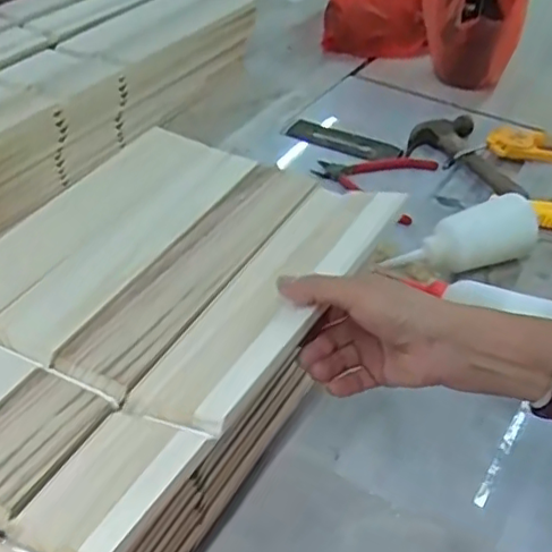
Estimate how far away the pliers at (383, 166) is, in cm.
77.7
